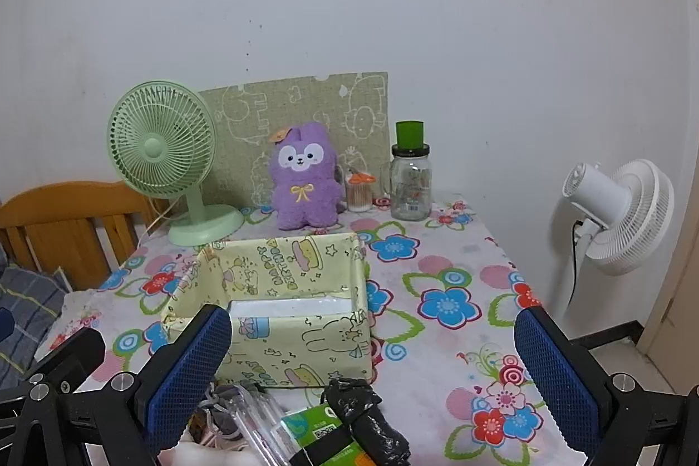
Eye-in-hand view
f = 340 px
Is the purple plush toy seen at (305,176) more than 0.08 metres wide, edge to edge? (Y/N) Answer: Y.
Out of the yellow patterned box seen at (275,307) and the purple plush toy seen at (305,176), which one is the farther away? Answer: The purple plush toy.
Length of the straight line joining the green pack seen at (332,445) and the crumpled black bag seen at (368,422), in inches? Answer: 1.4 inches.
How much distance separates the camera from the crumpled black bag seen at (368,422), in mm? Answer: 234 millimetres.
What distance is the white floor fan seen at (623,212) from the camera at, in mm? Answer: 615 millimetres.
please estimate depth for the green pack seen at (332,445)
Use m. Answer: 0.210 metres.
